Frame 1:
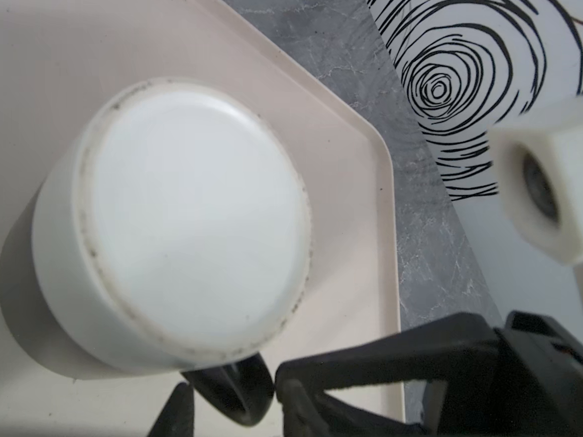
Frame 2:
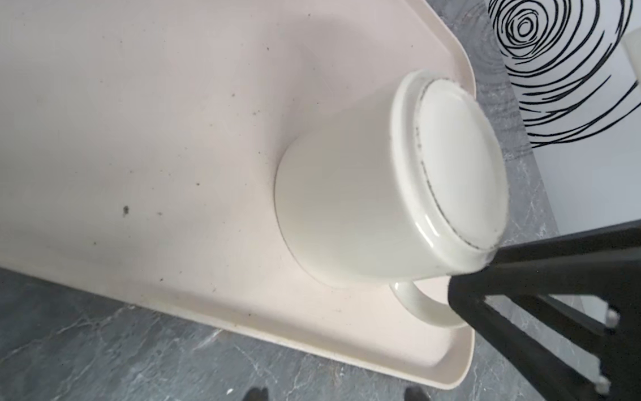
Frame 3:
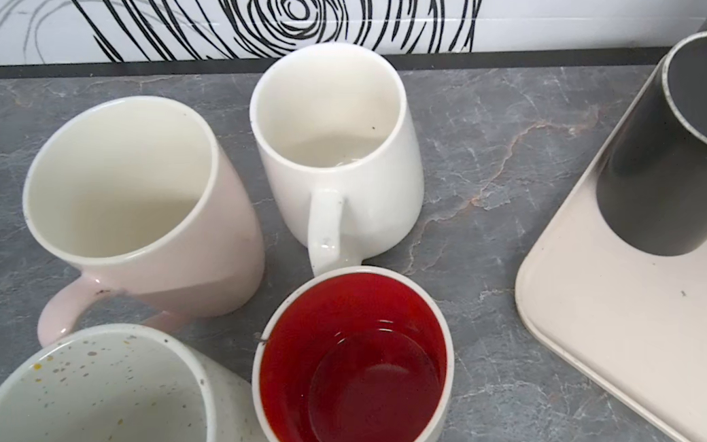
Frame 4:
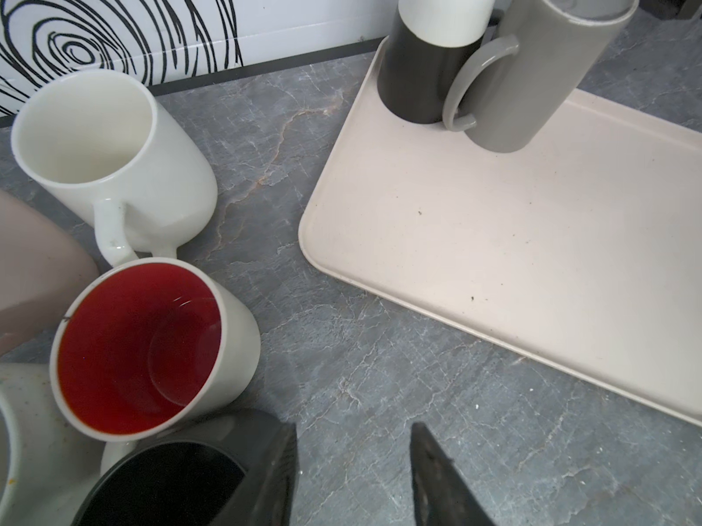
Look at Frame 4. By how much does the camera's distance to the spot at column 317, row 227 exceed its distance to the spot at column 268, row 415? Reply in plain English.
From the viewpoint, the spot at column 317, row 227 is farther than the spot at column 268, row 415 by approximately 4.9 cm.
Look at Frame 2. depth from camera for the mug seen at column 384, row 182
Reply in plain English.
The camera sees the mug seen at column 384, row 182 at a depth of 13.9 cm.
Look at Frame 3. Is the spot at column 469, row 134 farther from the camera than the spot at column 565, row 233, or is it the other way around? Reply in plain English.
Of the pair the spot at column 469, row 134 and the spot at column 565, row 233, the one farther out is the spot at column 469, row 134.
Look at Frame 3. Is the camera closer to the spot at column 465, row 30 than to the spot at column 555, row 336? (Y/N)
N
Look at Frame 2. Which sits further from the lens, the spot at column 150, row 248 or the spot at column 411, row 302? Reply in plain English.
Of the spot at column 411, row 302 and the spot at column 150, row 248, the more distant from the viewpoint is the spot at column 411, row 302.
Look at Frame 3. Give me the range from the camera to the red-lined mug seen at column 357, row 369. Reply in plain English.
The red-lined mug seen at column 357, row 369 lies at roughly 26.3 cm from the camera.
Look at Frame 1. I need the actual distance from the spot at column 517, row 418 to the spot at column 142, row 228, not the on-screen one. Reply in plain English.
A string stretched from the spot at column 517, row 418 to the spot at column 142, row 228 would measure 12.3 cm.
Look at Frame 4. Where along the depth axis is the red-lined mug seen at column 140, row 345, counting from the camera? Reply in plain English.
The red-lined mug seen at column 140, row 345 lies at roughly 20.0 cm from the camera.
